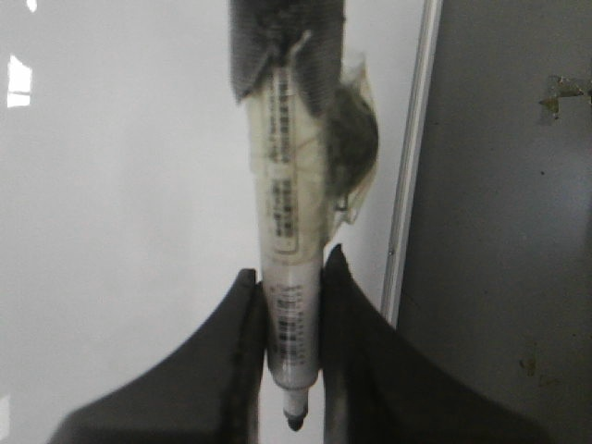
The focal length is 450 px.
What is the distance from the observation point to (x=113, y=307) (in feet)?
0.907

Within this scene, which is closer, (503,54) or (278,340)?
(278,340)

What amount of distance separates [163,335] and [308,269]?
0.736 feet

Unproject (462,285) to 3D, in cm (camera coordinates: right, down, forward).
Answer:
(35.4, 17.8, 97.1)

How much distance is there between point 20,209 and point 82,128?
0.181 ft

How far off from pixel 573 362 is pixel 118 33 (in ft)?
3.143

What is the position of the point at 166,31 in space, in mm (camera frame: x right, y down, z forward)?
(-78, -101, 273)

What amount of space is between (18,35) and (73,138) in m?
0.058

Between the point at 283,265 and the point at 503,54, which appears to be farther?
the point at 503,54

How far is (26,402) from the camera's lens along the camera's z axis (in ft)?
0.849

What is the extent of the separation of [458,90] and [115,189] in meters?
0.878

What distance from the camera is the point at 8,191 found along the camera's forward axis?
24.5 cm

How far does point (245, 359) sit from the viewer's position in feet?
0.241

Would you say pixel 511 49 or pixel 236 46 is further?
pixel 511 49

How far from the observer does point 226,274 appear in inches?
12.12

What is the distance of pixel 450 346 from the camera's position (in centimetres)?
98.2

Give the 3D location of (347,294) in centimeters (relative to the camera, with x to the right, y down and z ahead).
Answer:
(1.1, 2.0, 9.8)

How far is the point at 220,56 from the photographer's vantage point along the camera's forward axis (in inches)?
11.39

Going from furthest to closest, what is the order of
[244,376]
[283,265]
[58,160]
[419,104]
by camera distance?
1. [419,104]
2. [58,160]
3. [283,265]
4. [244,376]

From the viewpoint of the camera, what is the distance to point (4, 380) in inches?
9.96

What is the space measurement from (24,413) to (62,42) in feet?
0.686

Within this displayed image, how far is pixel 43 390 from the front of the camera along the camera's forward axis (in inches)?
10.35

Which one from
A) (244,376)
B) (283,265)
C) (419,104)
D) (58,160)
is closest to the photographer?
(244,376)
